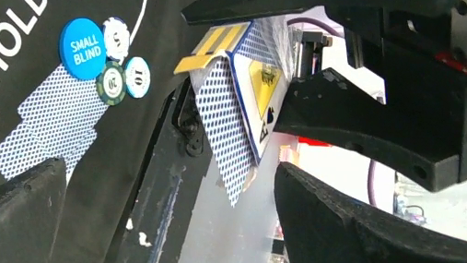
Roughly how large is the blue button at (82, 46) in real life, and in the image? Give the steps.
Actual span ≈ 5.1 cm
Opposite edges: (82, 17), (82, 80)
Span in pixels = 80 - 17 = 63 px
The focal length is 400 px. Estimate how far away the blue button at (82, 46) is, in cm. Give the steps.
Depth = focal length * actual span / span in pixels = 400 * 5.1 / 63 = 32.4 cm
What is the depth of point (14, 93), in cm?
27.5
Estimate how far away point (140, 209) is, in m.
0.419
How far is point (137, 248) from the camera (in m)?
0.416
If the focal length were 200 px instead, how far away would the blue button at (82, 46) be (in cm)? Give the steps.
Depth = focal length * actual span / span in pixels = 200 * 5.1 / 63 = 16.2 cm
